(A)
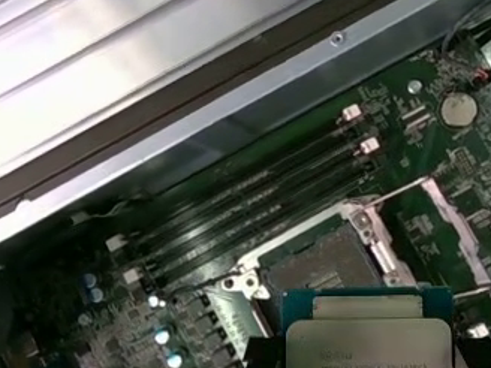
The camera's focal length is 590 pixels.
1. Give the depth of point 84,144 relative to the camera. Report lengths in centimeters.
About 20.0 cm.
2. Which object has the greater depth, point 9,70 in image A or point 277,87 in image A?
Point 9,70 in image A.
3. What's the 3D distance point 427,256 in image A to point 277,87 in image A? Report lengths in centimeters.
About 17.7 cm.
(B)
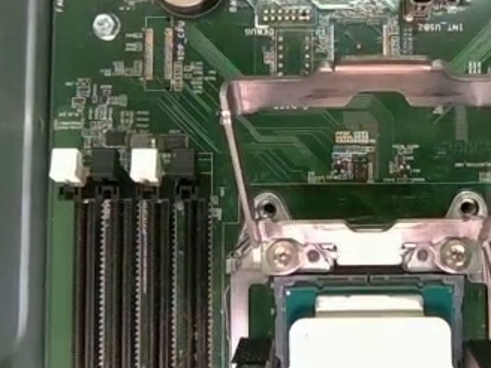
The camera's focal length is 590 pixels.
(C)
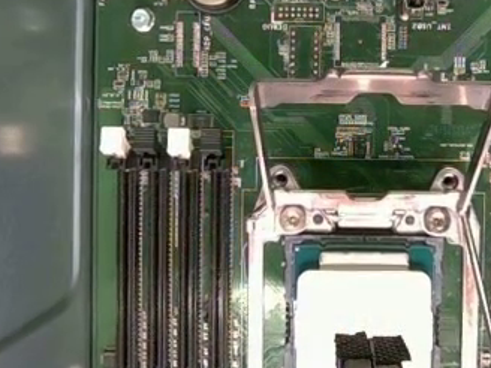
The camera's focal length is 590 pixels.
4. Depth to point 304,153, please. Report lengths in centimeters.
About 19.5 cm.
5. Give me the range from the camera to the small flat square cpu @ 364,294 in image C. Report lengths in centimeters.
About 18.8 cm.
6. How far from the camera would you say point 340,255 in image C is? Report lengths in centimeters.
About 19.0 cm.
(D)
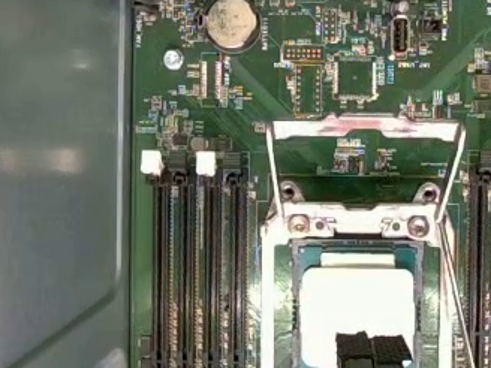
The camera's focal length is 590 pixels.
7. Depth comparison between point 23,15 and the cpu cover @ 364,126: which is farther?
The cpu cover @ 364,126.
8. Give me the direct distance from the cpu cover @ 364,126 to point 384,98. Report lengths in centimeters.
About 1.4 cm.
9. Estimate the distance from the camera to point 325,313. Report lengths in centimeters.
About 23.0 cm.
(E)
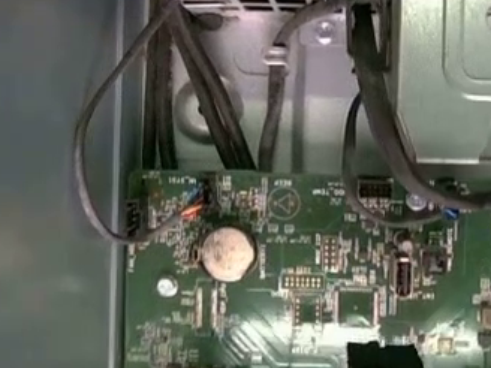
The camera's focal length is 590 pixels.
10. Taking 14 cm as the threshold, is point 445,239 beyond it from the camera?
Yes.
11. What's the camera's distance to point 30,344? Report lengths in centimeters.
About 17.8 cm.
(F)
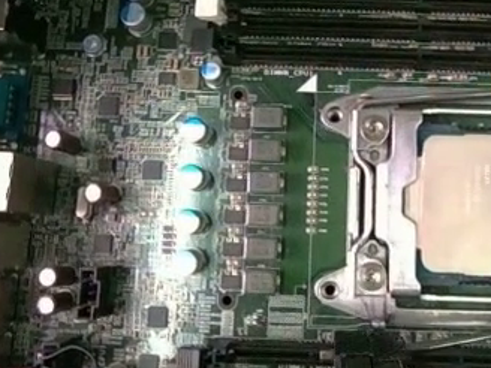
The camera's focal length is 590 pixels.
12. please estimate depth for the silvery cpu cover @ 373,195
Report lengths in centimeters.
About 18.4 cm.
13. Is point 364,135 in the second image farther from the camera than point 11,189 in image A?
No.
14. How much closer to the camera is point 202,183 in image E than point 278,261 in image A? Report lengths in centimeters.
12.1 cm.
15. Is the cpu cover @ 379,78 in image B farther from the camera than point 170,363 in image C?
No.
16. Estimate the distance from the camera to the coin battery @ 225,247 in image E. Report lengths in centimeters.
About 22.6 cm.
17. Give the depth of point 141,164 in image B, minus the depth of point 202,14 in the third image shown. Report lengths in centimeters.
-4.1 cm.
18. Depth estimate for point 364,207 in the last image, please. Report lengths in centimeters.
About 18.5 cm.
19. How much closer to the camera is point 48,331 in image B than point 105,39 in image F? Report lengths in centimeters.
2.8 cm.
